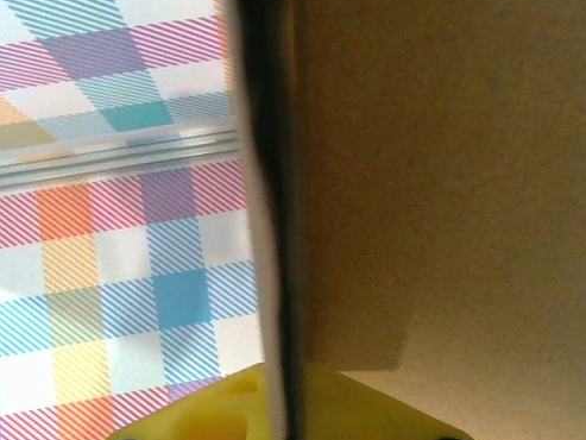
For this photo, is the surface at x=21, y=75 or the surface at x=100, y=163 closer to the camera? -> the surface at x=21, y=75
I'd like to know which is nearer the camera: the surface at x=82, y=83 or the surface at x=100, y=181. -> the surface at x=82, y=83
whether the surface at x=117, y=214 is farther from the viewer than the surface at x=137, y=115 -> yes
From the camera, how far is the surface at x=41, y=393? Report lengths in centimetres. Round it. -> 72 cm
